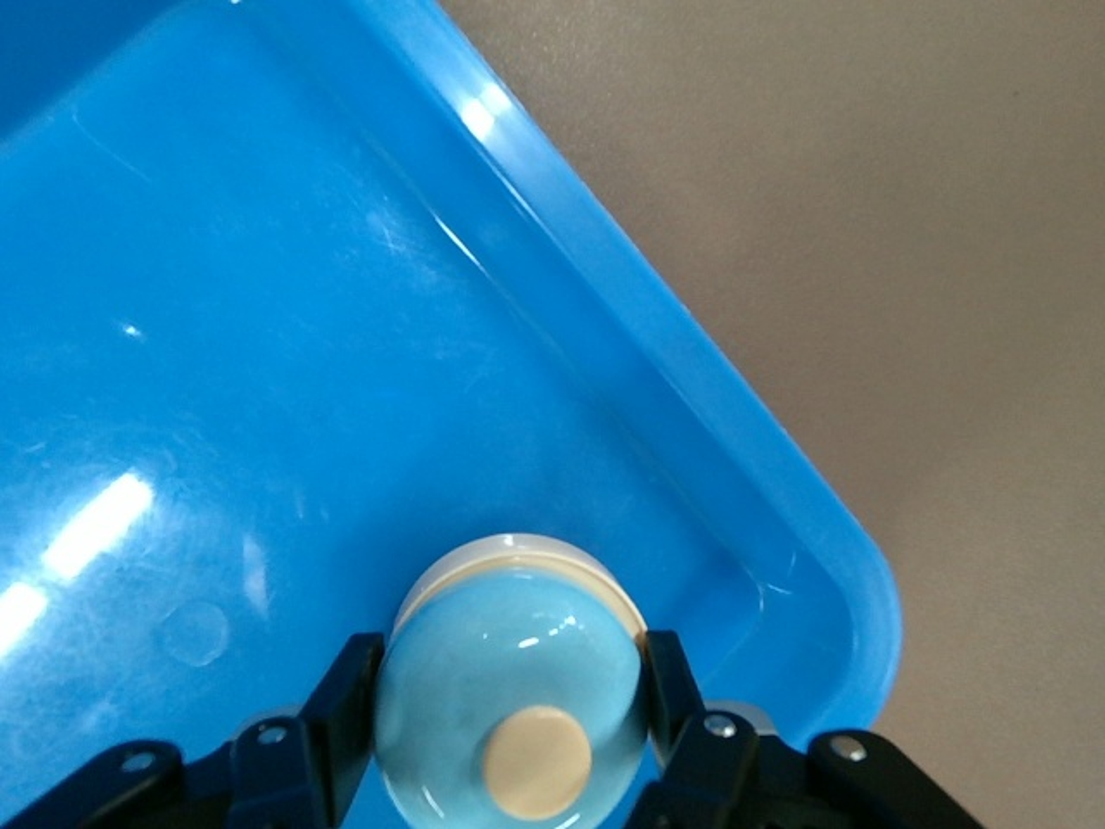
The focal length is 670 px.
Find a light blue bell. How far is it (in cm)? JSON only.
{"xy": [501, 648], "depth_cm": 13.2}
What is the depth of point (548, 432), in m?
0.176
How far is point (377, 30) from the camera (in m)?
0.133
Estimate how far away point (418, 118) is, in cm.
14.5
